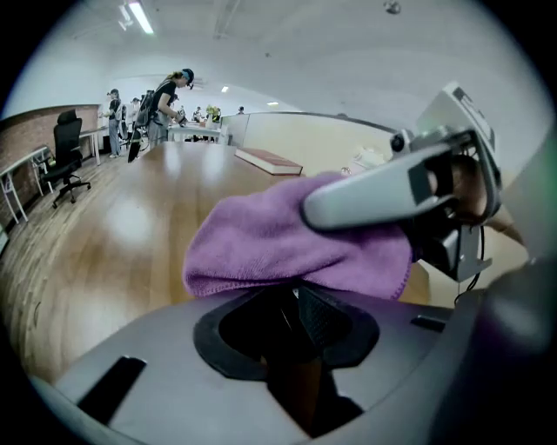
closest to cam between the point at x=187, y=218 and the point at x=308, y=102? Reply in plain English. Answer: For the point at x=187, y=218 versus the point at x=308, y=102, closer to the camera is the point at x=187, y=218.
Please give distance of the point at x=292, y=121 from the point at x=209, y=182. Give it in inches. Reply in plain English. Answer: The estimated distance from the point at x=209, y=182 to the point at x=292, y=121 is 22.3 inches.
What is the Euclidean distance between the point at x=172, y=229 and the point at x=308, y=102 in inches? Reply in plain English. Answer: The straight-line distance between the point at x=172, y=229 and the point at x=308, y=102 is 224.5 inches.
